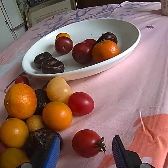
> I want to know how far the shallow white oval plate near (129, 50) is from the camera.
About 20.7cm.
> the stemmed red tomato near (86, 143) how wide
Just about 2.9cm.
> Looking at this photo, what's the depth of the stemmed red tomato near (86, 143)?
Somewhere near 13.3cm.
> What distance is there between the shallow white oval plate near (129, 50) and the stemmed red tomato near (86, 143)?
It's about 15.5cm.
